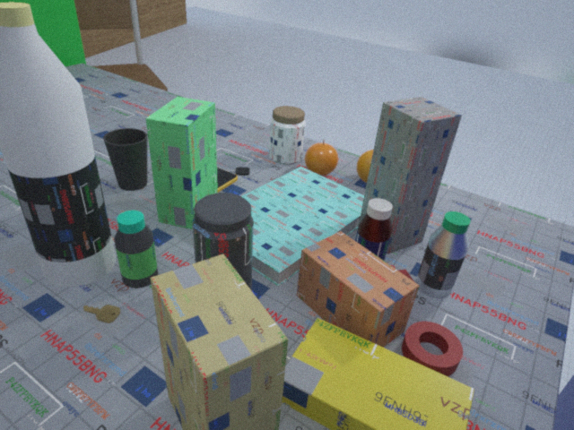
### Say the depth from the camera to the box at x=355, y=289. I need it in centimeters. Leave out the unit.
44.9

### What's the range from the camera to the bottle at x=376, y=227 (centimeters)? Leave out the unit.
53.4

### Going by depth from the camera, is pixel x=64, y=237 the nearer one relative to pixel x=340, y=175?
yes

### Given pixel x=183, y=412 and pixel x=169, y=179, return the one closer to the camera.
pixel x=183, y=412

